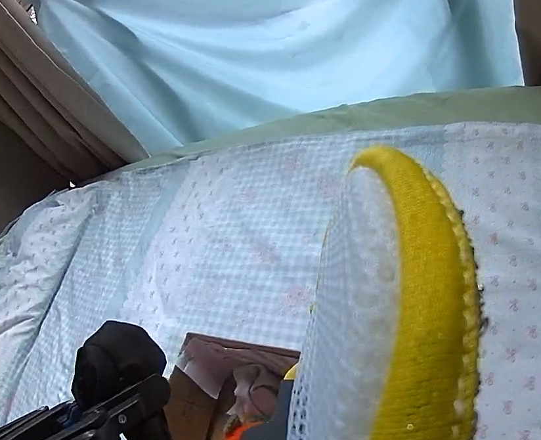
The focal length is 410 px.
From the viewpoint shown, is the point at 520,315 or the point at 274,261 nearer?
the point at 520,315

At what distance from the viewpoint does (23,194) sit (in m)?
1.308

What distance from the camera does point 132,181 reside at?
1102 millimetres

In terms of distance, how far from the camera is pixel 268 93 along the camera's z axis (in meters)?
1.143

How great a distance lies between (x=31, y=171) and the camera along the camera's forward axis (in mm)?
1331

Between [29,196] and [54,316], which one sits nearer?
[54,316]

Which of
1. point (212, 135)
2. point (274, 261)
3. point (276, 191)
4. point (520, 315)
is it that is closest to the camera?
point (520, 315)

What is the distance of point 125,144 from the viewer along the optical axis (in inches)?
50.73

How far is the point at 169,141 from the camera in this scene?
4.815ft

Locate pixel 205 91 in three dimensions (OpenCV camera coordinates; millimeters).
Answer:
(-211, -407, 1218)

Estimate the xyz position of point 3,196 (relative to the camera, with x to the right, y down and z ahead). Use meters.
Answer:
(-0.985, -0.134, 1.250)

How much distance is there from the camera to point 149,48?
112.8cm

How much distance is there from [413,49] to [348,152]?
1.320 feet

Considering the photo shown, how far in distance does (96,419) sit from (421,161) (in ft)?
1.945

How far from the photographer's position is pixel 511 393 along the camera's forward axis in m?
0.347

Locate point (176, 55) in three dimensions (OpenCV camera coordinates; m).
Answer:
(-0.291, -0.500, 1.124)

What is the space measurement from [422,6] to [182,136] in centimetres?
93.2

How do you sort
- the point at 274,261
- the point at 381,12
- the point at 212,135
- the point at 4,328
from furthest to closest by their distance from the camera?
the point at 212,135, the point at 4,328, the point at 381,12, the point at 274,261

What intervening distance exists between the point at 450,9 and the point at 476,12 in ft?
0.192

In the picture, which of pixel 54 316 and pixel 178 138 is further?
pixel 178 138

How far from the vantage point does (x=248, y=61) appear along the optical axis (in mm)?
1070

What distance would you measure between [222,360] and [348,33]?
79.5 cm

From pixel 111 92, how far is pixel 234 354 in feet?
3.757
